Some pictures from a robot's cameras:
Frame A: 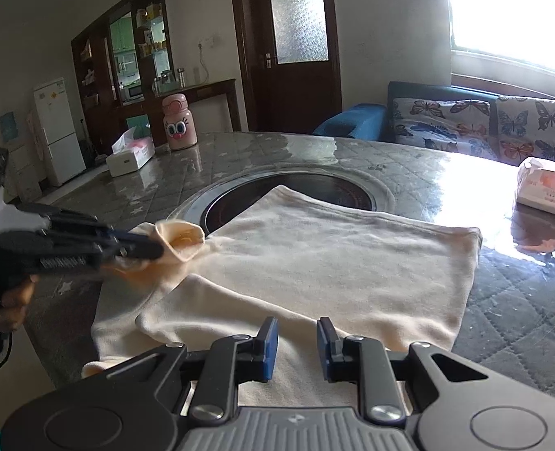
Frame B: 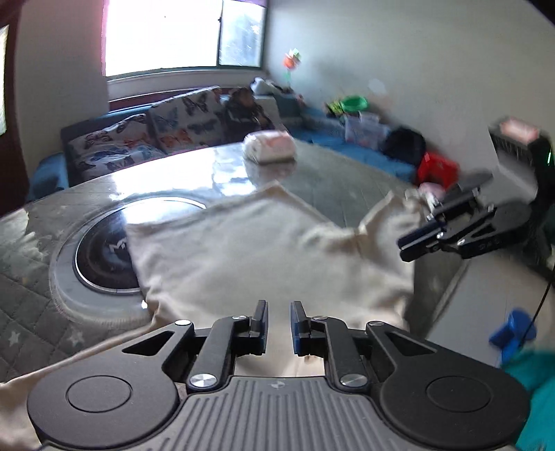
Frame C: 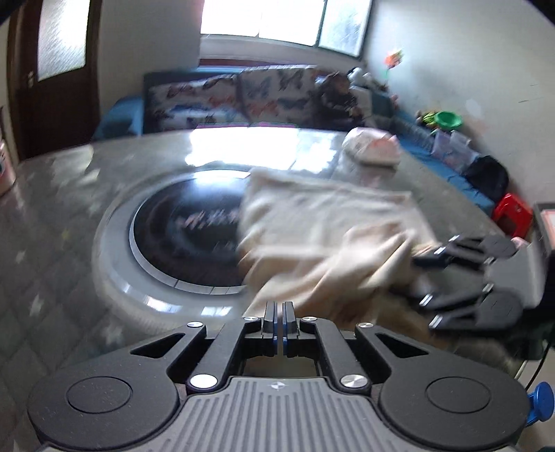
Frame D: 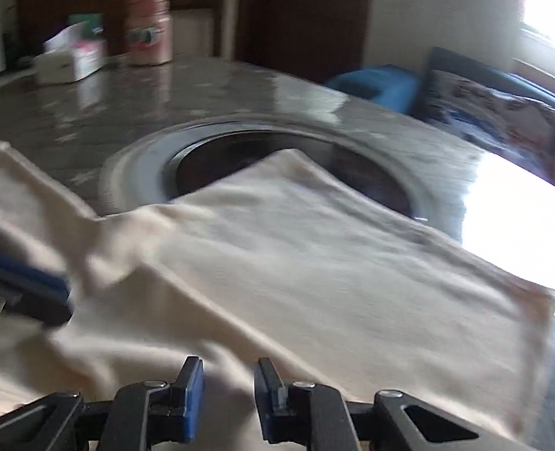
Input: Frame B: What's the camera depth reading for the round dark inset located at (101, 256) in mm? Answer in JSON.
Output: {"result_mm": 301}
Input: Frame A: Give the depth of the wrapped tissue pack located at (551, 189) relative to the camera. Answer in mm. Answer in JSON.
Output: {"result_mm": 306}
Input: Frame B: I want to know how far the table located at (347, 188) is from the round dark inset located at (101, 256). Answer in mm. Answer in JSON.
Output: {"result_mm": 483}
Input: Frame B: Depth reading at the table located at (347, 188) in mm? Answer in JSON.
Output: {"result_mm": 537}
